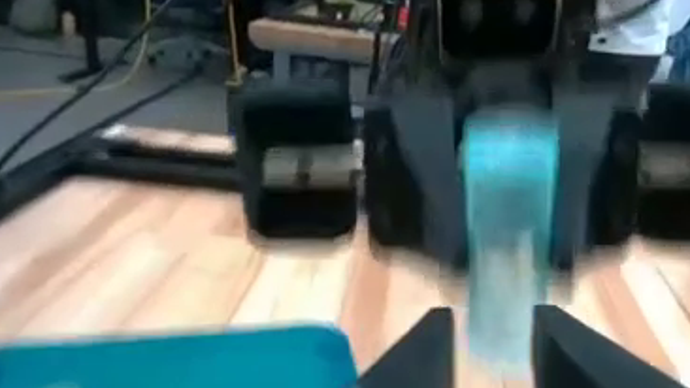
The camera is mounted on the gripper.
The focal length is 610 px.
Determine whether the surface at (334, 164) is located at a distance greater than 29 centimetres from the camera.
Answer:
no
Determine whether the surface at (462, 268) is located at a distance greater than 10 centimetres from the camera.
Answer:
yes
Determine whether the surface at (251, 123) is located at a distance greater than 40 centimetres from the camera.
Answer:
no
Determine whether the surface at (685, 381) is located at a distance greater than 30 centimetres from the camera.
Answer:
yes
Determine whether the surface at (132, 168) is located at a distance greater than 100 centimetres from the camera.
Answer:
no
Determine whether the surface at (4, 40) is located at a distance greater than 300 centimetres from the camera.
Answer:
yes
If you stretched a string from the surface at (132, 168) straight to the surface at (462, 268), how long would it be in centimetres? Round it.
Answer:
roughly 62 centimetres
